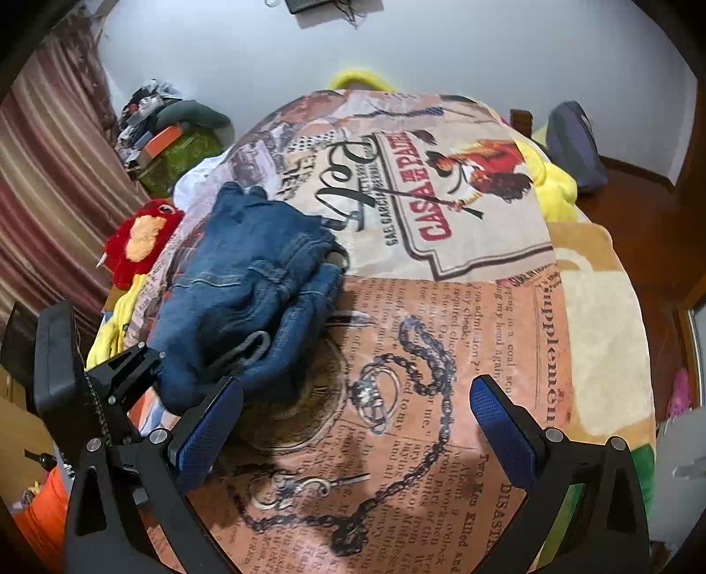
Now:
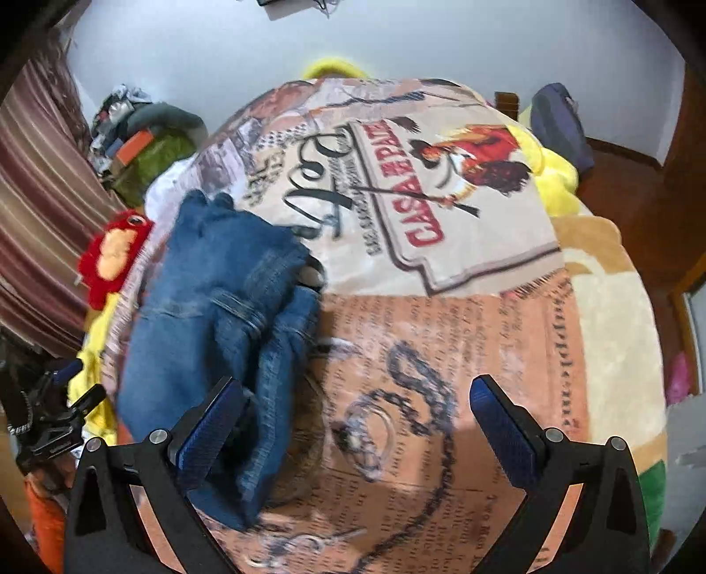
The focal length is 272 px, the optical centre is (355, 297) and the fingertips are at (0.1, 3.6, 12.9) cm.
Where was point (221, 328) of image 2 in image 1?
[258, 289]
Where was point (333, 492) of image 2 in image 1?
[343, 441]
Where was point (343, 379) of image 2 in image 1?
[360, 344]
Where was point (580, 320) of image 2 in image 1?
[566, 307]
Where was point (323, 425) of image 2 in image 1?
[339, 382]
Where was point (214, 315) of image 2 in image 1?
[251, 283]
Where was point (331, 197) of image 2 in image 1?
[356, 196]
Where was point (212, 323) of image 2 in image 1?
[249, 288]
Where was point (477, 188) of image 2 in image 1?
[483, 195]
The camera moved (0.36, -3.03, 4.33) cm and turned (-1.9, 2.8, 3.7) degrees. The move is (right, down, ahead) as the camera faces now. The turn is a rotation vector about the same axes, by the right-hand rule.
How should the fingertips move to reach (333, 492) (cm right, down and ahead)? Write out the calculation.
Match in image 1: (343, 441)
Lens distortion: too large to triangulate
Depth by eye ≈ 16.0 cm
Right of the camera ≈ -1.6 cm
Down from the camera ≈ 14.2 cm
Offset = (right, down, depth) − fingertips = (-1.6, 14.2, 16.0) − (0.1, 3.6, 12.9) = (-1.7, 10.6, 3.1) cm
Would the fingertips close on that exact spot? no
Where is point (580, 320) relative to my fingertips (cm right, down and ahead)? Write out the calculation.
Match in image 1: (566, 307)
Lens distortion: too large to triangulate
Depth by eye ≈ 17.3 cm
Right of the camera ≈ 19.2 cm
Down from the camera ≈ 2.0 cm
Offset = (right, down, depth) − fingertips = (19.2, 2.0, 17.3) − (0.1, 3.6, 12.9) = (19.1, -1.6, 4.4) cm
Would the fingertips close on that exact spot? no
